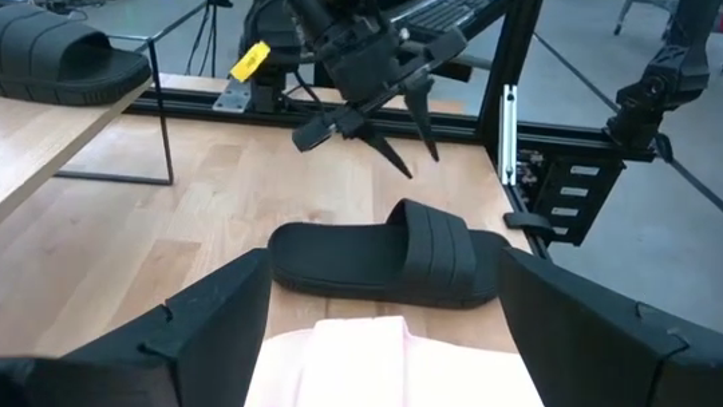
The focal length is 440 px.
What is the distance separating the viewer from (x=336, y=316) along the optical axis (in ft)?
1.31

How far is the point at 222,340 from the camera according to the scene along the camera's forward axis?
0.07m

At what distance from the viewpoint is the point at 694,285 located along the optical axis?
1.73m

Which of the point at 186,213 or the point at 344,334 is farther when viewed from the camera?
the point at 186,213

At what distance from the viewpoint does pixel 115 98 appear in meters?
0.38

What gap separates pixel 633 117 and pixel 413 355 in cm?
61.6

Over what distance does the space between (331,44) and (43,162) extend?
0.24 m

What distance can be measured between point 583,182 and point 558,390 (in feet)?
2.50

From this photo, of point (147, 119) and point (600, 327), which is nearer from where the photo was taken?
point (600, 327)

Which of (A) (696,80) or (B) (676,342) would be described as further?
(A) (696,80)

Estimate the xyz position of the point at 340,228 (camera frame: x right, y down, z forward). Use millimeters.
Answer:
(-22, 26, 459)

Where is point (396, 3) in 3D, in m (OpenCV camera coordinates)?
(0.095, -0.543, 1.165)

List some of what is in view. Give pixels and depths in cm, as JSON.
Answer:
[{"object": "pink slide", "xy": [334, 372], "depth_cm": 29.2}, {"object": "black slide", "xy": [388, 259], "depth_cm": 42.8}]

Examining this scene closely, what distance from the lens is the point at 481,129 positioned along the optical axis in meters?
0.72

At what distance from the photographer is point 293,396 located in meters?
0.30

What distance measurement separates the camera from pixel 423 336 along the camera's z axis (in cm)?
39.0

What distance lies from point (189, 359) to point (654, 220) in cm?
245.6

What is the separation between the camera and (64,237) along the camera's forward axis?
1.490ft
